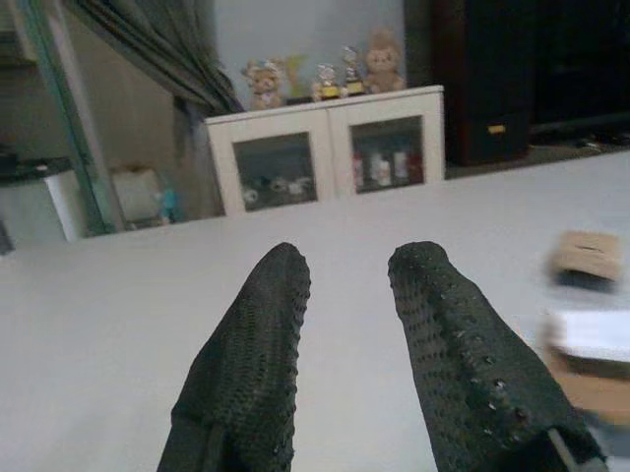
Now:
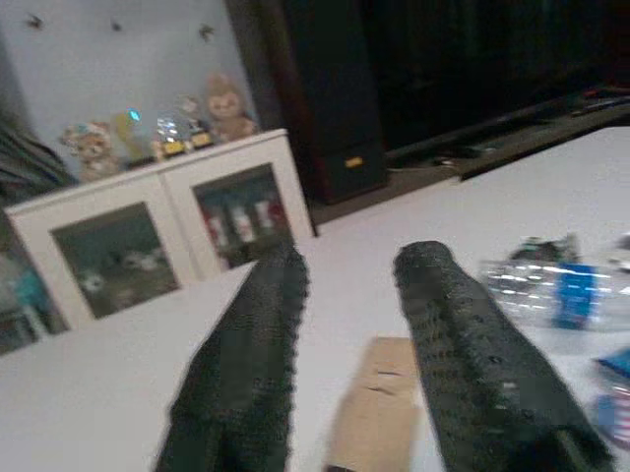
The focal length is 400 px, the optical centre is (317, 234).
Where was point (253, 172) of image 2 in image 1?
[404, 122]
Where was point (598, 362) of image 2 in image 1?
out of view
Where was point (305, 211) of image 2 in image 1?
[442, 167]
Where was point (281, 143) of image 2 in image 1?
[435, 98]
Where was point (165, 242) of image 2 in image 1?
[315, 168]
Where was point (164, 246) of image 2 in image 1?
[314, 171]
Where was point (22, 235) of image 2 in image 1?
[212, 142]
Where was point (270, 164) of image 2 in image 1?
[420, 117]
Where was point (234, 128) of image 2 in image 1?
[387, 81]
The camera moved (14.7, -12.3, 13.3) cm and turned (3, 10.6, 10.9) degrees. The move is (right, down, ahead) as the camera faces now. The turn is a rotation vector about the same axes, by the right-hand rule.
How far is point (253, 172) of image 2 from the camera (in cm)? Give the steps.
In image 1: (404, 122)
Lens distortion: small
Corrected for the turn = (404, 122) rotated by (-3, -10.6, -10.9) degrees = (309, 139)
Parallax in x = 309 - 253 = 56 px
Pixels from centre = 309 - 317 = -8 px
Depth = (focal length * move right - pixels from centre * move ahead) / parallax = (400 * 14.7 - (-8) * 13.3) / 56 = (5880 - (-106.4)) / 56 = 5986.4 / 56 = 106.9 cm
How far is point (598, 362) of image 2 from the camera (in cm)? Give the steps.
In image 1: out of view, so can't triangulate
Estimated depth: about 27.5 cm
